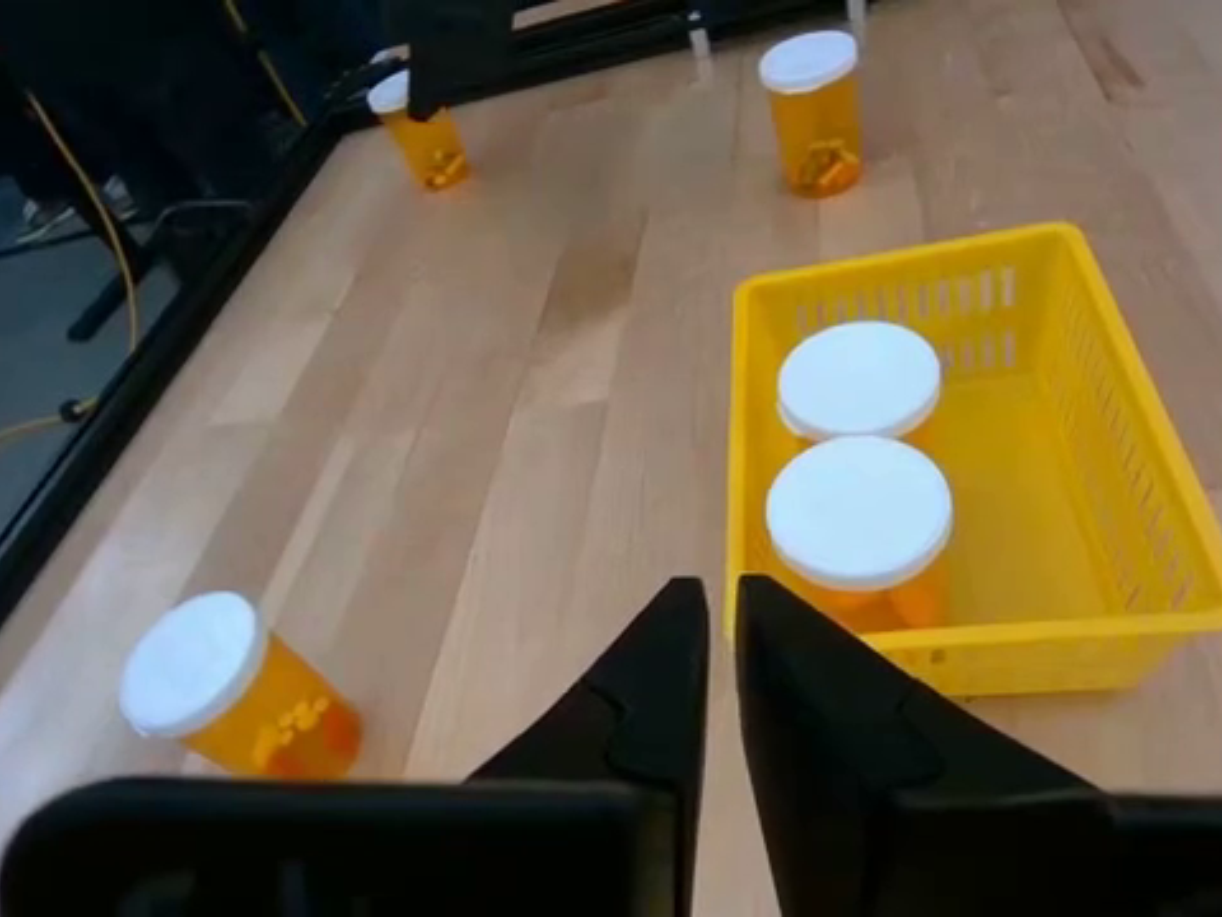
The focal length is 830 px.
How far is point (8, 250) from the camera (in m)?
3.157
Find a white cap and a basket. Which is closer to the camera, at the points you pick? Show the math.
White cap: at (859, 505), depth ≈ 20.4 cm
Basket: at (1093, 564), depth ≈ 24.4 cm
Comparison: 20.4 < 24.4
Answer: white cap
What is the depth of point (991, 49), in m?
0.459
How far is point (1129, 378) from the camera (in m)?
0.221
